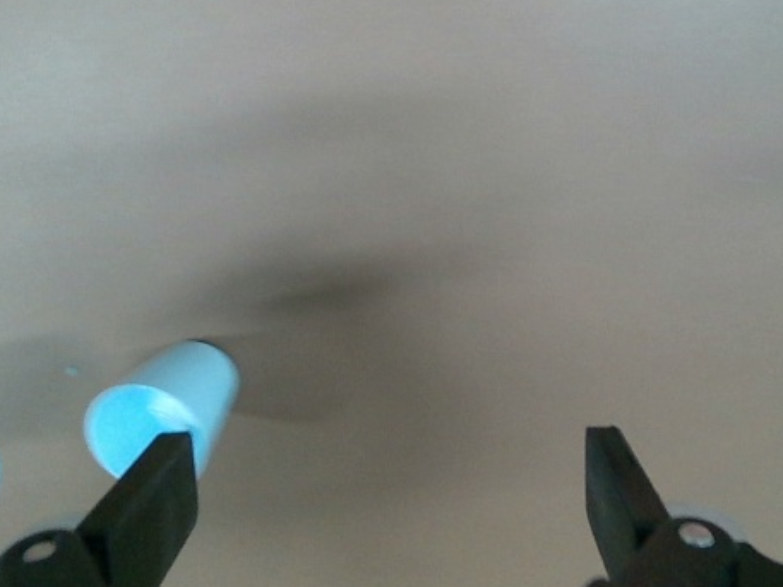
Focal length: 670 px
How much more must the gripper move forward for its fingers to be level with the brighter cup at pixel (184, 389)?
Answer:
25.1 cm or so.
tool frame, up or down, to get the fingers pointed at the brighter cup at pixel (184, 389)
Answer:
It's down in the gripper's frame.
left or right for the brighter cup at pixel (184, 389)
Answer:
The answer is left.
